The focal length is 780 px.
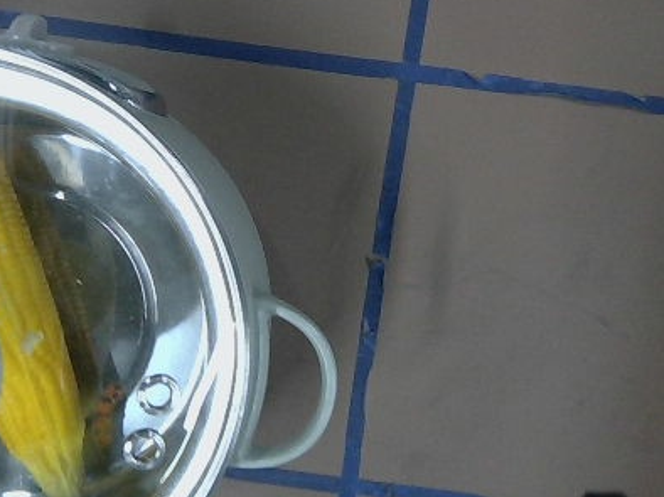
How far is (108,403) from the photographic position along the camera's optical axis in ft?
1.27

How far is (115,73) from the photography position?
0.35 m

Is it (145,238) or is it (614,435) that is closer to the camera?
(145,238)

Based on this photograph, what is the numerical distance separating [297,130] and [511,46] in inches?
4.98

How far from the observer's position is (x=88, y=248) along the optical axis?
39.8cm

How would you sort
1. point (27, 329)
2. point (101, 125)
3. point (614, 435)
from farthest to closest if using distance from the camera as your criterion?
1. point (614, 435)
2. point (27, 329)
3. point (101, 125)

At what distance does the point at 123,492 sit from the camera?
1.147 feet

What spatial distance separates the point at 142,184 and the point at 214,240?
40 mm

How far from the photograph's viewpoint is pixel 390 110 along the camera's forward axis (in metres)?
0.44

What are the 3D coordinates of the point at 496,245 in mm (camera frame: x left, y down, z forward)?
(-92, -2, 446)

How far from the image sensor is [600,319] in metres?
0.45

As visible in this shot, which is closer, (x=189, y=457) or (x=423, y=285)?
(x=189, y=457)

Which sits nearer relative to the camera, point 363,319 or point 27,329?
point 27,329

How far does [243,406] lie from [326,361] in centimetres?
3.9

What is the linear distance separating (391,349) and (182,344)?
12.5 cm

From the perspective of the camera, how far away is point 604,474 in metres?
0.46

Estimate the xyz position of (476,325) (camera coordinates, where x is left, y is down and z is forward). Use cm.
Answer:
(-8.1, 4.4, 44.9)

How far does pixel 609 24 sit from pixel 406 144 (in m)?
0.13

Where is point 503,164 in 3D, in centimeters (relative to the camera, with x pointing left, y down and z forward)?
(-9.5, -4.7, 44.3)

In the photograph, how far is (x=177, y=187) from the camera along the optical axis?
1.006 feet

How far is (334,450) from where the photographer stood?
45.1cm

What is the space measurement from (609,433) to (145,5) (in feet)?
1.16

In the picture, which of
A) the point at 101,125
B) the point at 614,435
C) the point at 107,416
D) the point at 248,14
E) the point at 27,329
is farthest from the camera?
the point at 614,435
